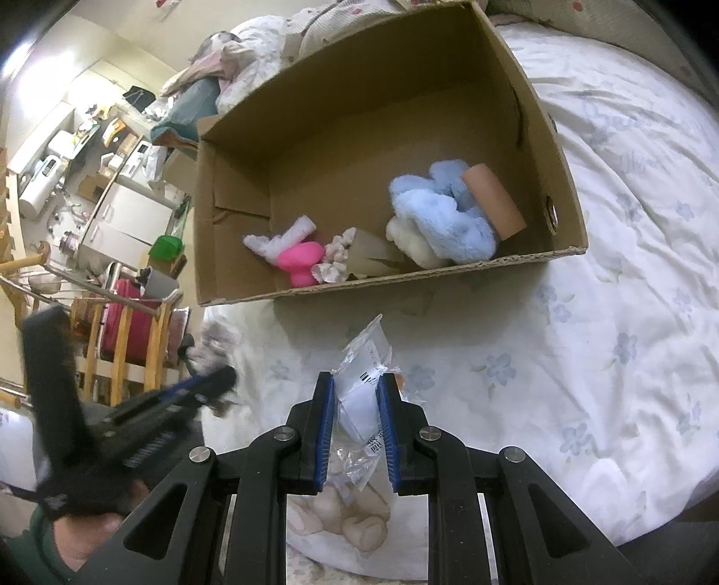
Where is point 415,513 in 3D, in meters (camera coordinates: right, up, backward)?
(0.043, -0.148, -0.161)

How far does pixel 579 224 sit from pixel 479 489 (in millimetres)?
110

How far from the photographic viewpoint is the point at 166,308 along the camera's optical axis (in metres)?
1.31

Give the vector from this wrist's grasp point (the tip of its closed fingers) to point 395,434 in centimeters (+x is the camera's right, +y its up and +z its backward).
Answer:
(1.1, -0.1, 5.0)

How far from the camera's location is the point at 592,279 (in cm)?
14.8

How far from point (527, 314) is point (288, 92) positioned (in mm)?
267

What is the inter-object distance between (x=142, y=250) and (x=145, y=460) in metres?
2.69

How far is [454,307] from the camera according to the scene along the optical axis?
200mm

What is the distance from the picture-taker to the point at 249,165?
0.903 feet

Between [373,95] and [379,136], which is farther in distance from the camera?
[379,136]

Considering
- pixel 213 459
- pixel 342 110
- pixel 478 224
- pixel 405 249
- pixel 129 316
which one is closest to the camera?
pixel 213 459

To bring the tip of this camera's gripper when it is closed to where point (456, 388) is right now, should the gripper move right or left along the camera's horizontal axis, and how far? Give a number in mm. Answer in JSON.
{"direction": "right", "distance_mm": 69}

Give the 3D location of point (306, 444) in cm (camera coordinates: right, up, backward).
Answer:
(-1.6, -4.0, -7.7)

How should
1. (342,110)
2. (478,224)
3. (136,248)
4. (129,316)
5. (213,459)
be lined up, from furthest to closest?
(136,248) → (129,316) → (342,110) → (478,224) → (213,459)

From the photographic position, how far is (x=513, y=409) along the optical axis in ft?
0.51

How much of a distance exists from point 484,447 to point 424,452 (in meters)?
0.12

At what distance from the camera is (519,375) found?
0.529ft

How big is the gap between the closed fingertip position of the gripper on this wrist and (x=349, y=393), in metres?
0.008

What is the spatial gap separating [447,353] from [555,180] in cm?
13.8

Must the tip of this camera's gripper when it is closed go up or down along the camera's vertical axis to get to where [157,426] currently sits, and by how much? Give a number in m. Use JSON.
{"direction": "down", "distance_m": 0.020}

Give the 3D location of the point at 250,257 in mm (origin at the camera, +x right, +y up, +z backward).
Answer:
(-115, 58, -277)

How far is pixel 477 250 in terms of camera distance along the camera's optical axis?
14.9 centimetres

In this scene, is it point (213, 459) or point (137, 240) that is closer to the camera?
point (213, 459)

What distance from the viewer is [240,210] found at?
10.49 inches

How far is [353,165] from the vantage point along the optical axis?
0.24m

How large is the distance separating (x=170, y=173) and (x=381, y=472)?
1.04m

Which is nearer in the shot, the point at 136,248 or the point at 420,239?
the point at 420,239
